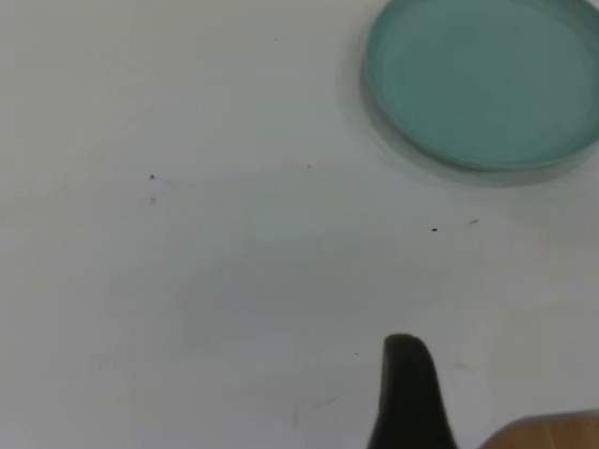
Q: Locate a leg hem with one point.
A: There isn't a leg hem in this view.
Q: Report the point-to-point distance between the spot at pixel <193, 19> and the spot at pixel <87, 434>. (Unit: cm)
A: They're about 34.7cm apart.
